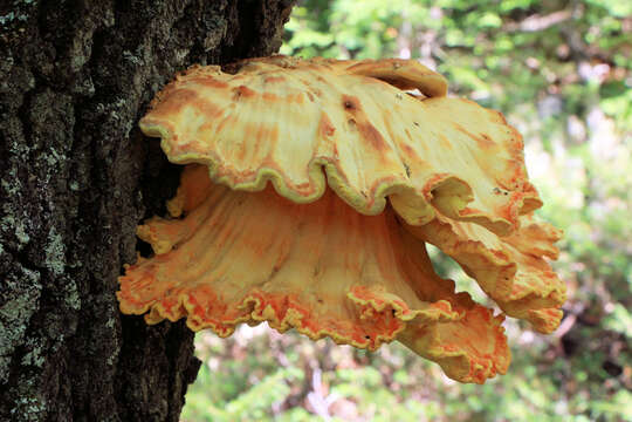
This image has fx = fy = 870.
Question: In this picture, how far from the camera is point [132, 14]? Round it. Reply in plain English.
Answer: Depth: 0.52 m.

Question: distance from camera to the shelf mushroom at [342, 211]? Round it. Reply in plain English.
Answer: I'd estimate 0.55 m.

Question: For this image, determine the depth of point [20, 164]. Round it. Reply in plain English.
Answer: 0.48 m.

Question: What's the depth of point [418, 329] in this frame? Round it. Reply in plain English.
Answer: Looks like 0.52 m.

